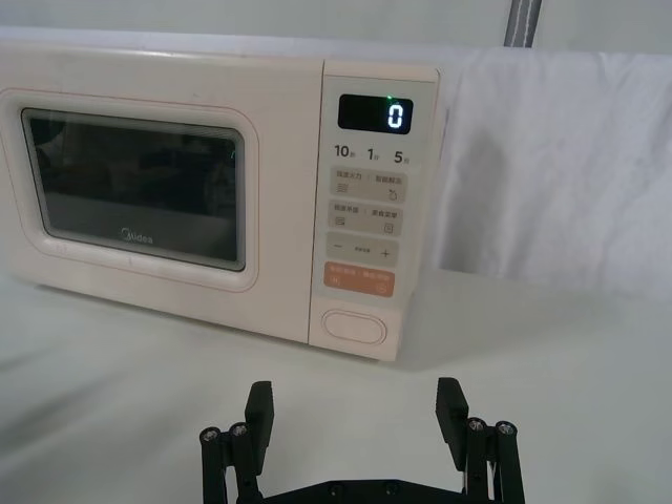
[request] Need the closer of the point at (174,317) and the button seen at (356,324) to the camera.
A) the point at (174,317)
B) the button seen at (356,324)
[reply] B)
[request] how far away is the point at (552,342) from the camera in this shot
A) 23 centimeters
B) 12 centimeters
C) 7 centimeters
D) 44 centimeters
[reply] D)
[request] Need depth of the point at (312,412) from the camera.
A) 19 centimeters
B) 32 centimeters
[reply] B)
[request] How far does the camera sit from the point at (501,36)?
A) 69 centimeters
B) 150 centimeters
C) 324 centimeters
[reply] A)
